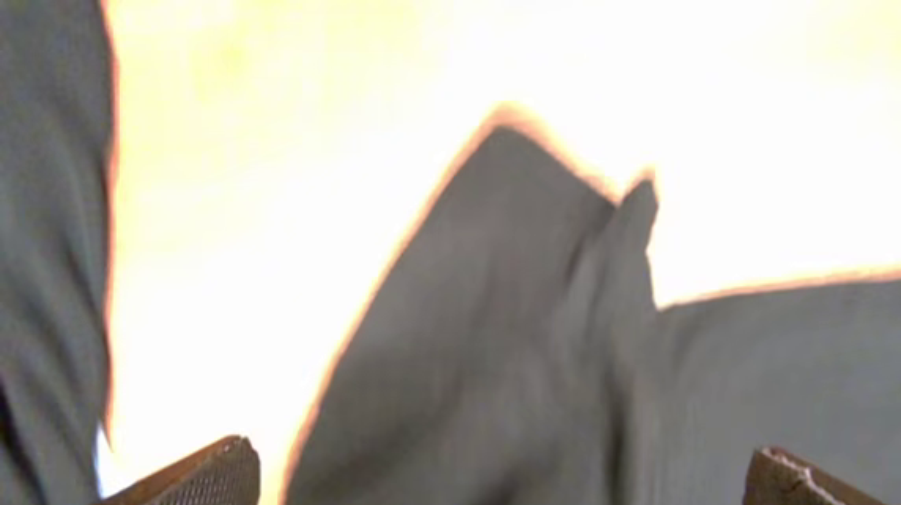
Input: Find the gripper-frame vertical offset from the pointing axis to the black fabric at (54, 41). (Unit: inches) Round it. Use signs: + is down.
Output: -3
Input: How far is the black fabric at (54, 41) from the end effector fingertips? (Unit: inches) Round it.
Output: 16
